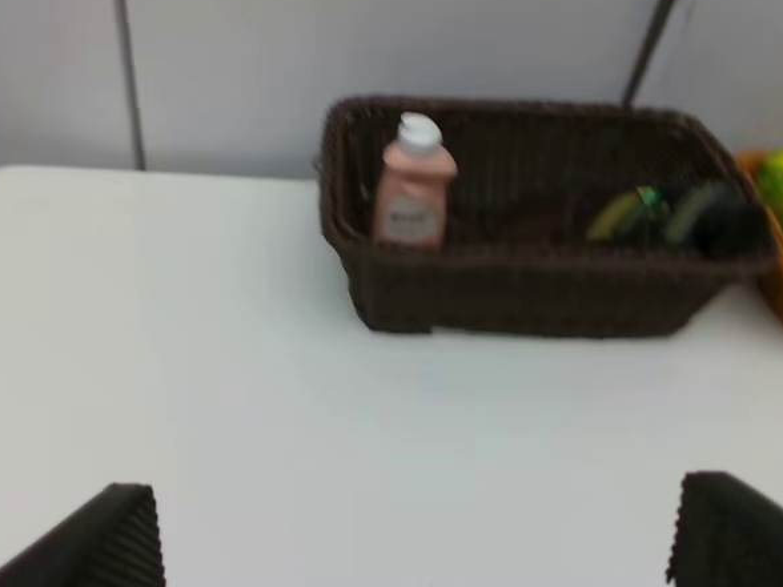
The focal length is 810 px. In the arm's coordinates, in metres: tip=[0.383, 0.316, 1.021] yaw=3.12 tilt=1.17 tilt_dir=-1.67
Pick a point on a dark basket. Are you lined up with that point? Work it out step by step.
Dark basket: pixel (537, 280)
Spot straight below the gripper: below the picture
Gap right in the picture ≈ 0.131 m
Gap up in the picture ≈ 0.297 m
Picture right, in the arm's axes = (cos(yaw), sin(yaw)) = (cos(3.12), sin(3.12)) = (-1.000, 0.022)
Picture up, in the arm's axes = (-sin(yaw), cos(yaw)) = (-0.022, -1.000)
Move = gap right × picture right + gap up × picture up = 0.131 × (-1.000, 0.022) + 0.297 × (-0.022, -1.000) = (-0.138, -0.294) m
Target = tip + move = (0.383, 0.316) + (-0.138, -0.294) = (0.245, 0.022) m
Distance to move = √((-0.138)² + (-0.294)²) = 0.325 m
Lined up (within 0.02 m)? 0.325 ≥ 0.02, so no
